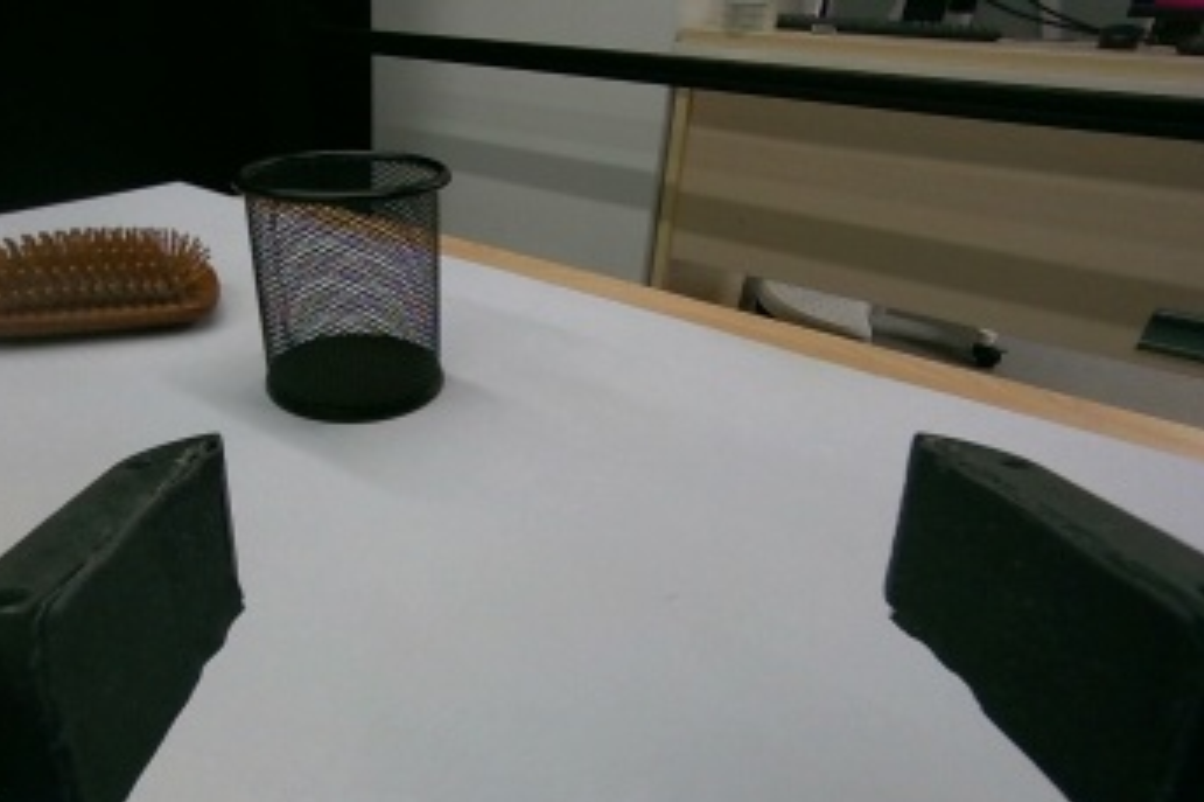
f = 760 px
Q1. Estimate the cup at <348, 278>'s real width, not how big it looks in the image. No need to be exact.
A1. 75 mm

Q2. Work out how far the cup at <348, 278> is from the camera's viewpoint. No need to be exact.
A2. 300 mm

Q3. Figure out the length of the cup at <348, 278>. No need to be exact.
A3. 127 mm

